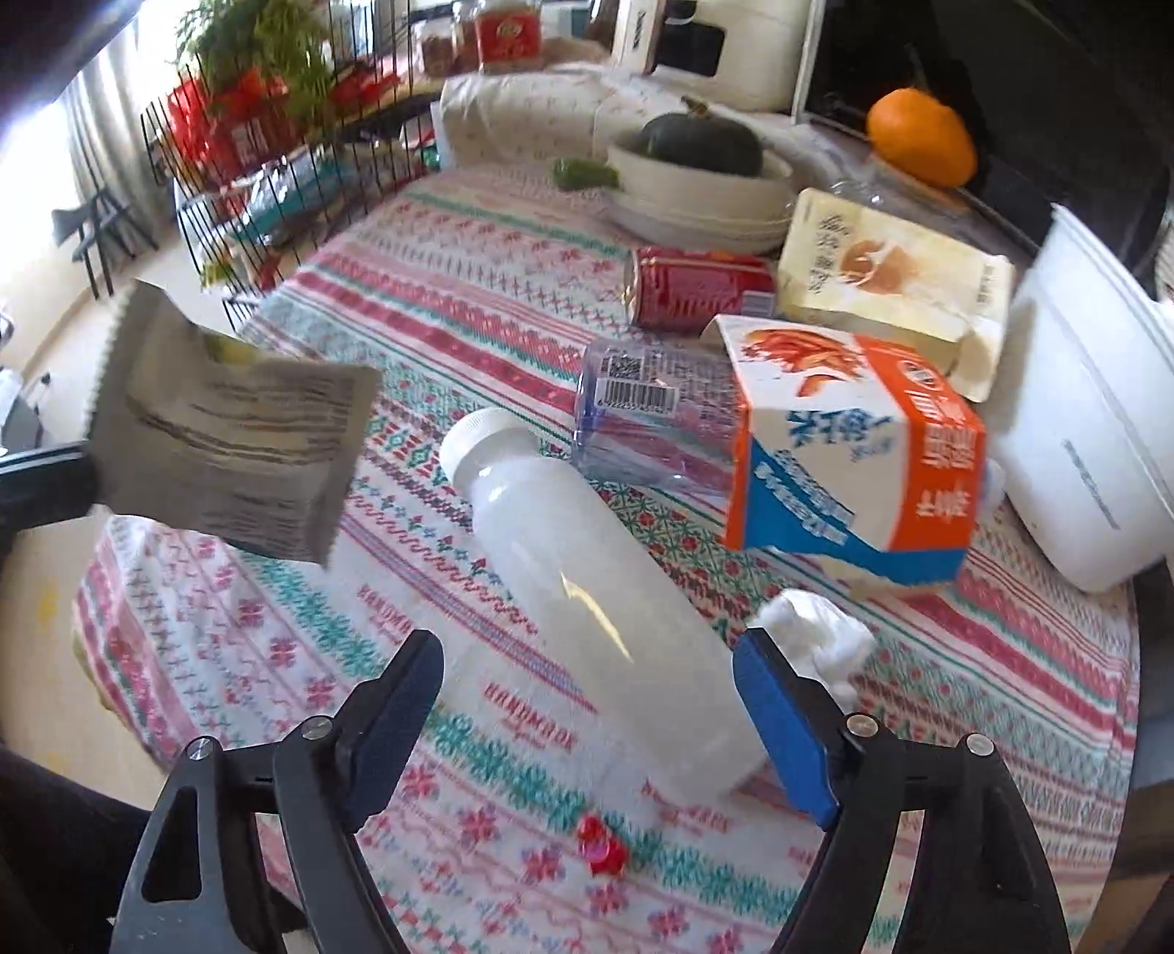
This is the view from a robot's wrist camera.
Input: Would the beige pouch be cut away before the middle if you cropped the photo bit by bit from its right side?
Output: Yes.
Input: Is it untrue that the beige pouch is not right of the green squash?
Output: Yes.
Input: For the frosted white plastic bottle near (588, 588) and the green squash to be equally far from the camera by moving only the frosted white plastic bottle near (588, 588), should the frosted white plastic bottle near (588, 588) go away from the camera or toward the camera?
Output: Away from the camera.
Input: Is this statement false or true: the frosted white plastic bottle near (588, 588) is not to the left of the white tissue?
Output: False.
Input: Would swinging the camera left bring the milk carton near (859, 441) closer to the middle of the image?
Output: No.
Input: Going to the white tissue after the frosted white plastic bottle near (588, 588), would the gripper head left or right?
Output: Right.
